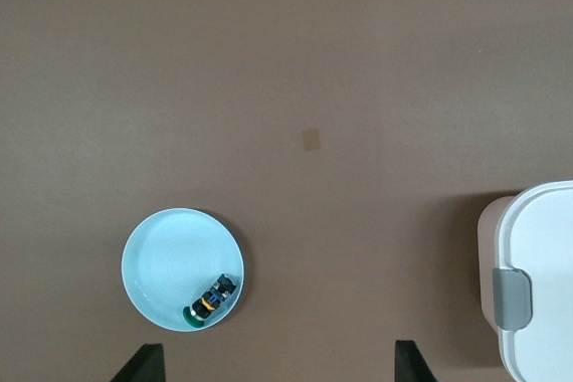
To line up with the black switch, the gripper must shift left.
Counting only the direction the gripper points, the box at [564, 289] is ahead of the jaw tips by 23.5 centimeters.
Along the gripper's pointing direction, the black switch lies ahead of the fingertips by 37.8 centimeters.
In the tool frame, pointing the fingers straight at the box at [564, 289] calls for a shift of 27.8 centimeters to the right and 5.0 centimeters down.
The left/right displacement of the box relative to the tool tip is 27.8 centimeters to the right.
